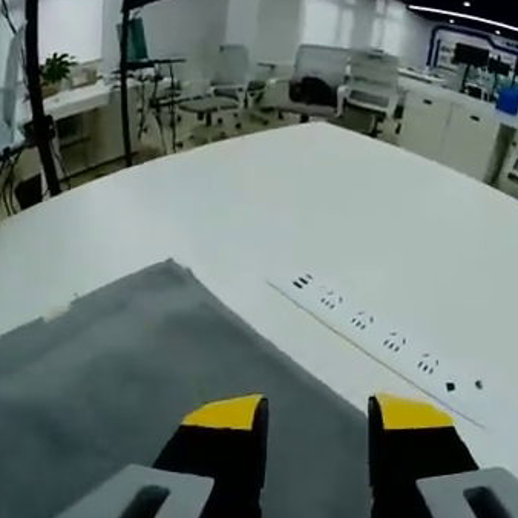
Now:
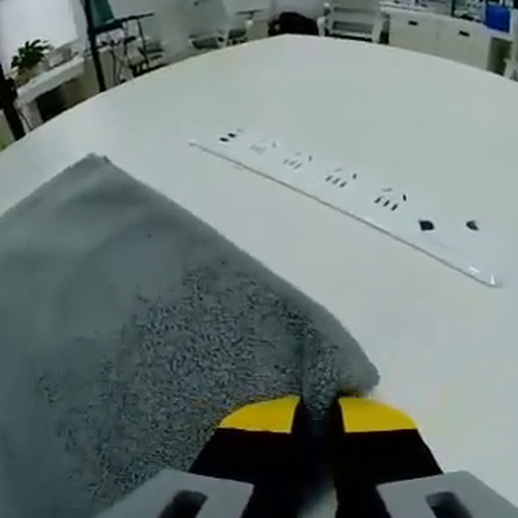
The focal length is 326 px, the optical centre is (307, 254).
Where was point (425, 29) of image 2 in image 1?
[438, 110]
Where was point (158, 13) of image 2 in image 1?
[186, 53]
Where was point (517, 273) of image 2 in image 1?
[503, 420]
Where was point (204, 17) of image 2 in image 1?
[228, 65]
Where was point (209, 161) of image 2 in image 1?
[284, 305]
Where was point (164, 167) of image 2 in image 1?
[244, 303]
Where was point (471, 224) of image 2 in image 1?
[478, 383]
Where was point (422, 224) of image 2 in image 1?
[448, 385]
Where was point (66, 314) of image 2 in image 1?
hidden
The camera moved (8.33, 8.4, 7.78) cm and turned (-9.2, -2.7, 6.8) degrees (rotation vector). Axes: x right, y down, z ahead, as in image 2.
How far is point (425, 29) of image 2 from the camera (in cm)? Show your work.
Same point in image 1: (438, 110)
Lens distortion: too large to triangulate
Estimated depth ≈ 183.4 cm
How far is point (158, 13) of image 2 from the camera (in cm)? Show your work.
Same point in image 1: (186, 53)
Lens distortion: too large to triangulate
Estimated depth ≈ 312.9 cm
